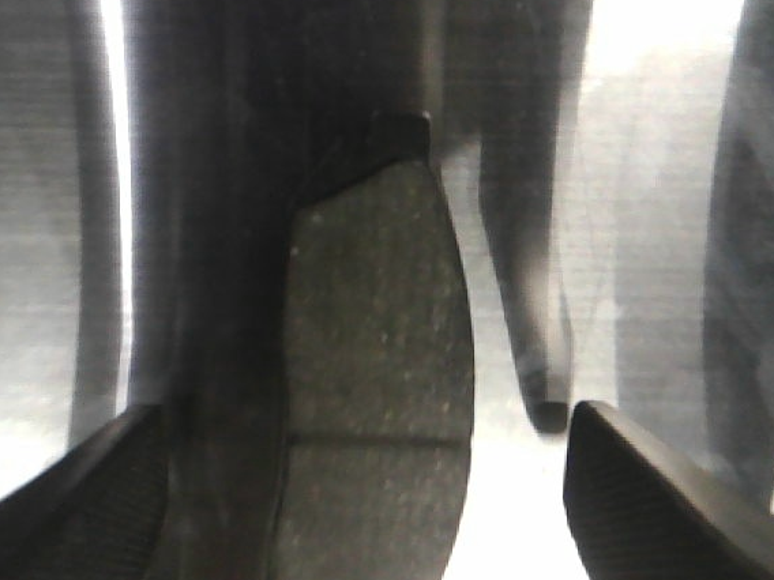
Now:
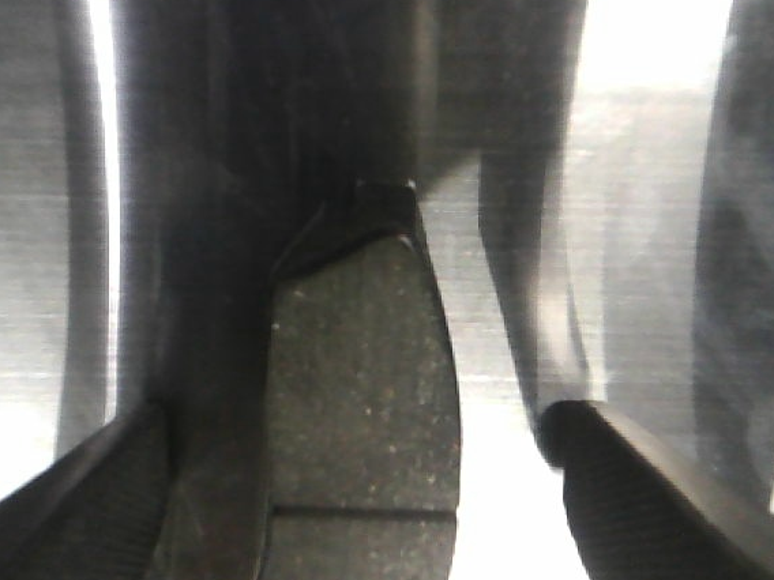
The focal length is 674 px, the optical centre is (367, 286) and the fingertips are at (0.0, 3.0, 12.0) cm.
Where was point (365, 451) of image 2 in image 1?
[381, 377]
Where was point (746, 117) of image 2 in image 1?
[754, 47]
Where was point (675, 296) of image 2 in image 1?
[685, 228]
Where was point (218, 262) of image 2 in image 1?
[235, 195]
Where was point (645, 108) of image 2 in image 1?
[655, 37]
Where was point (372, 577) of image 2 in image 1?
[388, 507]
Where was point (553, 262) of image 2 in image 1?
[565, 194]
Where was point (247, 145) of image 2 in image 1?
[265, 77]
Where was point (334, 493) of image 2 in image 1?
[350, 421]
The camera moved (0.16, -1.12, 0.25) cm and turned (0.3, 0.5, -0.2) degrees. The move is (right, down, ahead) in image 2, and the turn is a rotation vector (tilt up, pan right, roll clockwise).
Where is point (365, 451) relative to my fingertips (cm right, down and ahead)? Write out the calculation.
Same point in image 1: (381, 377)
Lens distortion: small
Without the rotation = (381, 377) rotated by (-0.3, -0.5, 0.2) degrees = (375, 381)
Parallax in y = 381 - 451 = -70 px
Pixels from centre = 381 - 286 = 95 px
Depth = (focal length * move down - pixels from centre * move ahead) / parallax = (674 * (-1.12) - 95 * 0.25) / (-70) = (-754.88 - 23.75) / (-70) = -778.63 / (-70) = 11.1 cm
Right of the camera = (x - centre x) * depth / focal length = (365 - 367) * 11.1 / 674 = 0.0 cm
Down from the camera = (y - centre y) * depth / focal length = (451 - 286) * 11.1 / 674 = 2.7 cm
Offset = (right, down, depth) - fingertips = (0.0, 2.7, 11.1) - (0.0, 3.0, 12.0) = (0.0, -0.3, -0.9) cm
Between the fingers? yes
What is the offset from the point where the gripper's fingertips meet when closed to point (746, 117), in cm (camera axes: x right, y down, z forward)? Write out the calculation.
Same point in image 1: (754, 47)
Lens distortion: small
Without the rotation = (754, 47) rotated by (-0.3, -0.5, 0.2) degrees = (746, 53)
Parallax in y = 53 - 117 = -64 px
Pixels from centre = 53 - 286 = -233 px
Depth = (focal length * move down - pixels from centre * move ahead) / parallax = (674 * (-1.12) - (-233) * 0.25) / (-64) = (-754.88 - (-58.25)) / (-64) = -696.63 / (-64) = 10.9 cm
Right of the camera = (x - centre x) * depth / focal length = (746 - 367) * 10.9 / 674 = 6.1 cm
Down from the camera = (y - centre y) * depth / focal length = (117 - 286) * 10.9 / 674 = -2.7 cm
Offset = (right, down, depth) - fingertips = (6.1, -2.7, 10.9) - (0.0, 3.0, 12.0) = (6.1, -5.7, -1.1) cm
Between the fingers? no
